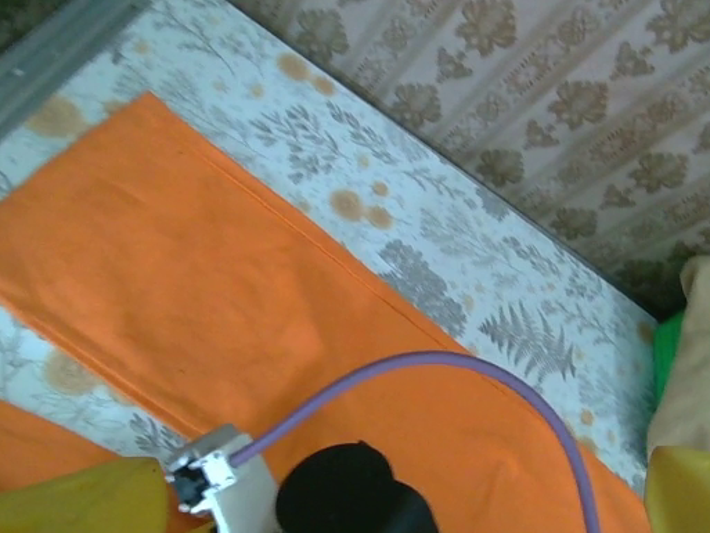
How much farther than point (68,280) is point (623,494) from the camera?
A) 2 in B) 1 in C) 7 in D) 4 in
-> C
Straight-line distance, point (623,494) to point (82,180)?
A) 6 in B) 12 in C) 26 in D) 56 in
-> C
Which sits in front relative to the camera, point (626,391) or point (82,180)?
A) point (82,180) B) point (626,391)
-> A
